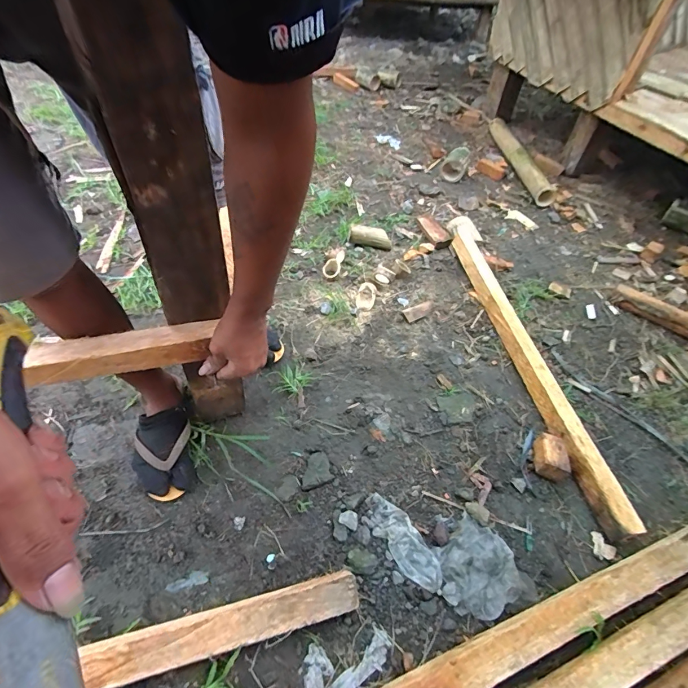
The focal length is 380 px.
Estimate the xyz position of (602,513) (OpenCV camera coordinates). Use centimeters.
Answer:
(47.5, 31.1, 70.3)

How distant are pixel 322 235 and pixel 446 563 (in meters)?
0.967

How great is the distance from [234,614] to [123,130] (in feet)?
2.051

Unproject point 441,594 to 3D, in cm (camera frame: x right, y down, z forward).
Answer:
(15.9, 40.7, 62.1)

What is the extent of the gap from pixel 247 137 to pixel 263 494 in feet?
1.965

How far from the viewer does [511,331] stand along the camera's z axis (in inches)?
37.38

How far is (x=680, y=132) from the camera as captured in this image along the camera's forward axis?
119.4 centimetres

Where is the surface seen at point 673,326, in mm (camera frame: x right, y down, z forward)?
(880, -46, 1023)

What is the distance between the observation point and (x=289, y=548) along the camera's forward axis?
0.656 metres

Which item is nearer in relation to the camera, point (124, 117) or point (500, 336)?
point (124, 117)

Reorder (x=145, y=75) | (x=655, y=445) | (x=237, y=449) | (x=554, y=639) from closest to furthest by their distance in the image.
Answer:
(x=145, y=75) < (x=554, y=639) < (x=237, y=449) < (x=655, y=445)

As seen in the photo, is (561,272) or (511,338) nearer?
(511,338)

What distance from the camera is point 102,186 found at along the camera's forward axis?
4.262ft

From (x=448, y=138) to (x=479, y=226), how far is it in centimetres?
78.9

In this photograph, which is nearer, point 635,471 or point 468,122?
point 635,471

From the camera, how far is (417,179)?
5.079 ft

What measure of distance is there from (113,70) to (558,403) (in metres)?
0.899

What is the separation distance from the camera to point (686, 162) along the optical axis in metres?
1.240

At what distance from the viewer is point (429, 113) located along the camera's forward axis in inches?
82.81

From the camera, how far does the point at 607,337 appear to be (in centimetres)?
102.1

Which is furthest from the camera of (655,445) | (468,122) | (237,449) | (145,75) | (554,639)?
(468,122)

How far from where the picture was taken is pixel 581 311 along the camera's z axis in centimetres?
106.3

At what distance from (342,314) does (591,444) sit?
2.043ft
